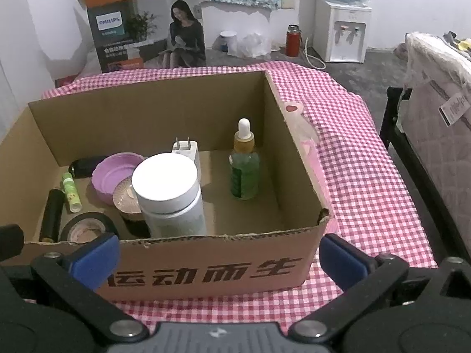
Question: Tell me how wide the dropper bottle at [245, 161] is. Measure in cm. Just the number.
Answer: 3.2

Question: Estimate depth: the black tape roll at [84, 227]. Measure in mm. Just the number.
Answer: 331

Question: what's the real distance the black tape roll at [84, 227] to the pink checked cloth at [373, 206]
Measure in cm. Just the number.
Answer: 33.9

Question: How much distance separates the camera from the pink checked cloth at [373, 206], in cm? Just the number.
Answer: 34.1

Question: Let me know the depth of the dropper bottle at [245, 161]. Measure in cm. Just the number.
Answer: 32.3

